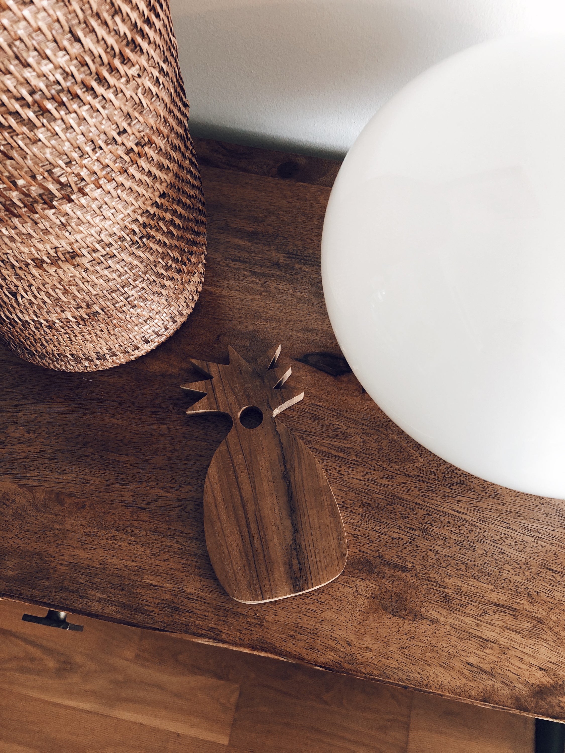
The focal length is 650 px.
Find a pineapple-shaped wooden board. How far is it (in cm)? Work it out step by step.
Pixel: (264, 488)
Edge pixels: (232, 348), (288, 594)
Size in pixels = √((288 - 232)² + (594 - 348)²) = 252 px
Actual size ≈ 24.4 cm
Depth = focal length · actual size / size in pixels = 650 · 24.4 / 252 = 62.9 cm
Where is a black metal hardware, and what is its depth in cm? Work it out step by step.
Pixel: (53, 620)
Edge pixels: (23, 615), (83, 626)
Size in pixels = √((83 - 23)² + (626 - 615)²) = 61 px
Actual size ≈ 6.9 cm
Depth = focal length · actual size / size in pixels = 650 · 6.9 / 61 = 73.5 cm
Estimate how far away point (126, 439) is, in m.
0.670
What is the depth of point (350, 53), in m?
0.710
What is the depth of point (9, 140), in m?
0.436
